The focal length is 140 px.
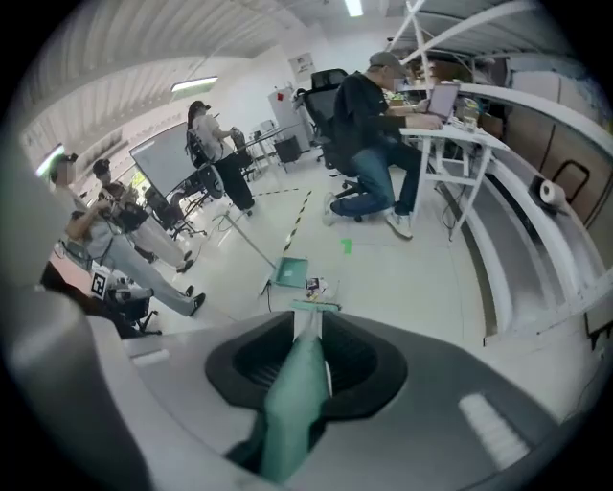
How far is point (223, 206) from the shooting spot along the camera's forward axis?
2.62 meters

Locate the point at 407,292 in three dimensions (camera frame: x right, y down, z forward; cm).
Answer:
(61.3, 31.6, 76.8)

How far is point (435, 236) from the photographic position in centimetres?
92.1

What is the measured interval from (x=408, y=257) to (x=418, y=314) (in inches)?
15.60

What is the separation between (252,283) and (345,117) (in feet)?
4.70

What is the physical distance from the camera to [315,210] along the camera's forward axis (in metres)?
1.56

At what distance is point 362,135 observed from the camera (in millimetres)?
761

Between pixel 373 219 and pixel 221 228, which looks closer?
pixel 373 219

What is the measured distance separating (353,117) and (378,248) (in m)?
0.91

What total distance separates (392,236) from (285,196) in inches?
59.15

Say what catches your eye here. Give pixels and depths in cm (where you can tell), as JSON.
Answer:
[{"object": "dustpan", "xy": [290, 270], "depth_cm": 114.5}, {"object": "teal broom grip", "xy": [297, 393]}]

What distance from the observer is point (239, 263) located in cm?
139.4

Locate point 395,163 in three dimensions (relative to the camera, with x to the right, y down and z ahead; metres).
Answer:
(0.610, -0.557, 0.859)

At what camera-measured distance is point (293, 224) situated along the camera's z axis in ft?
4.99

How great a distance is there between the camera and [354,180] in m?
1.70

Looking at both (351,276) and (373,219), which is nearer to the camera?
(351,276)

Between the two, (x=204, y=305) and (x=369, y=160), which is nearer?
(x=369, y=160)

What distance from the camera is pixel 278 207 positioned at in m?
1.85
